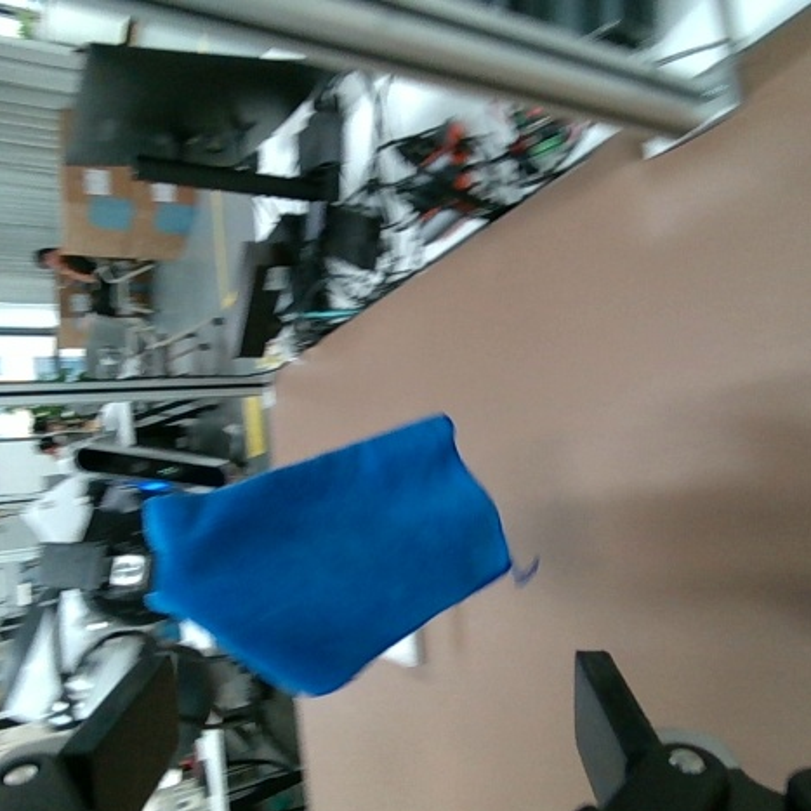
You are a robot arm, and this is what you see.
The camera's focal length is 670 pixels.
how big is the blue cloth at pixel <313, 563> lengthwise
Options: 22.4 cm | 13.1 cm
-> 22.4 cm
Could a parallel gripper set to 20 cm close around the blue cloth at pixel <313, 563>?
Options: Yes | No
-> Yes
